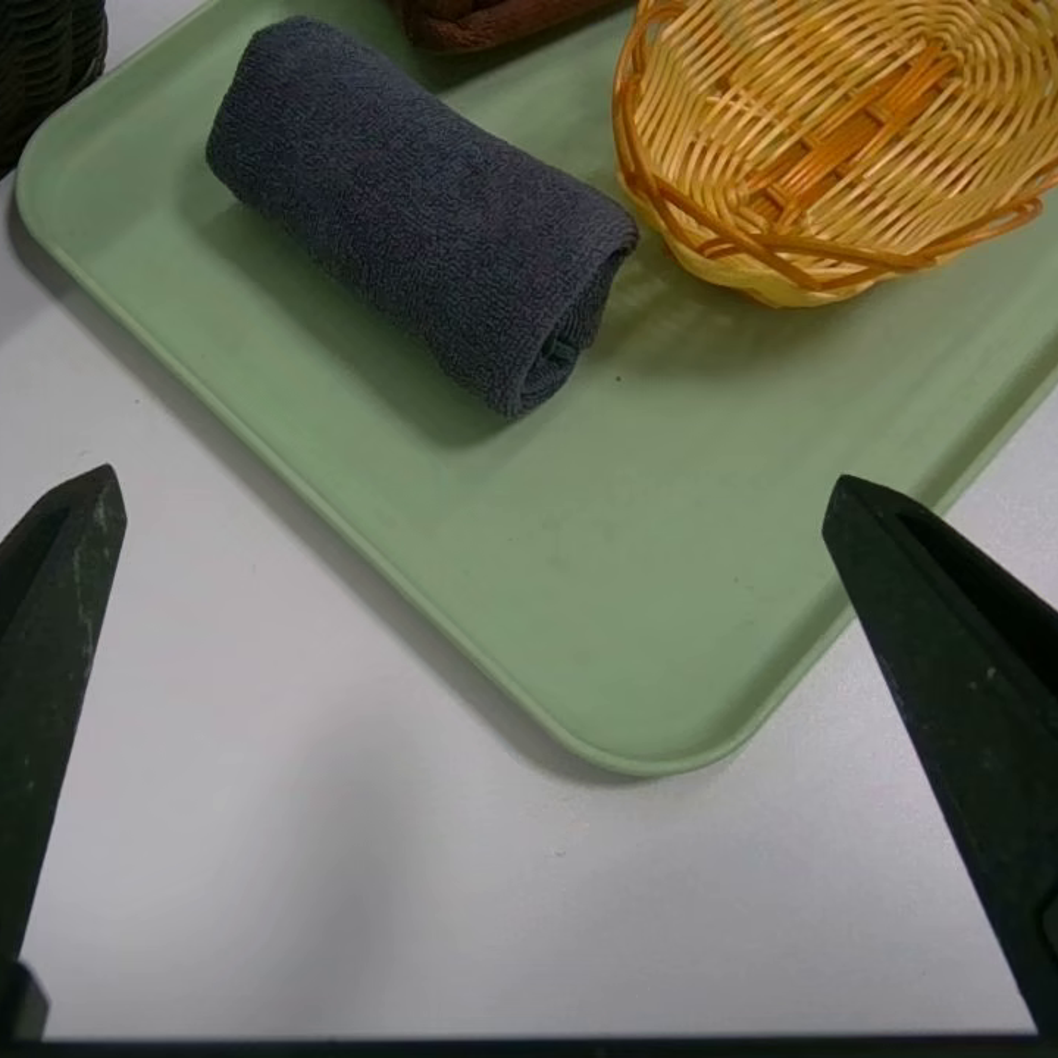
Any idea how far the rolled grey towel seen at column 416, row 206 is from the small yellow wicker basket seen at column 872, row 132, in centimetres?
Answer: 14.4
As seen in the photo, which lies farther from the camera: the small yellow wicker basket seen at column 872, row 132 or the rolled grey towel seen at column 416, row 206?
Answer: small yellow wicker basket
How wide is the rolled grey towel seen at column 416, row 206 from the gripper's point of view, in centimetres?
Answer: 5.2
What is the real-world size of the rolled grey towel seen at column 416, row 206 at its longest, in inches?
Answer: 4.6
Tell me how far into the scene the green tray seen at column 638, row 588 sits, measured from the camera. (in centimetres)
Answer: 24.5
